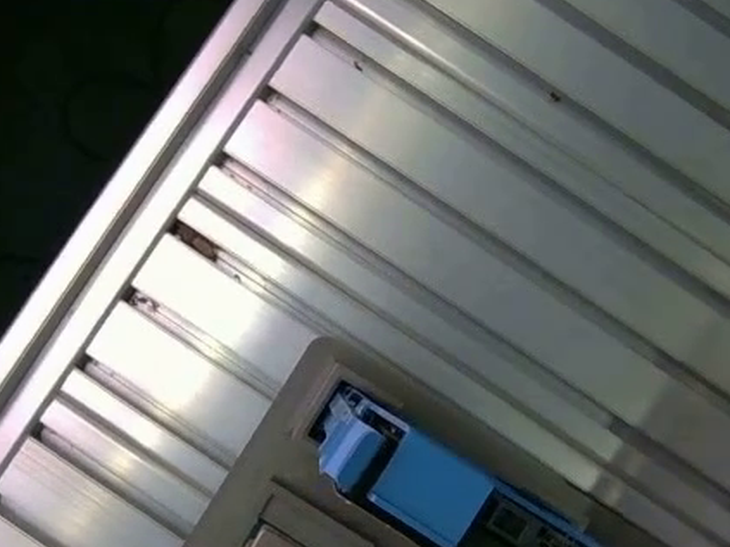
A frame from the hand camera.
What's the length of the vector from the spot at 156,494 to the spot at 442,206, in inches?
7.9 inches
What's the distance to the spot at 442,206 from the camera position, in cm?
34.9 centimetres
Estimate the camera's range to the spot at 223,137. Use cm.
34.2 centimetres
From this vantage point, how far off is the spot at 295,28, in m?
0.349 metres
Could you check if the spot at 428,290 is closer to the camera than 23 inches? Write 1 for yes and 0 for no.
1
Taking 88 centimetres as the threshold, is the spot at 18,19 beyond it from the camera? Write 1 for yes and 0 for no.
1
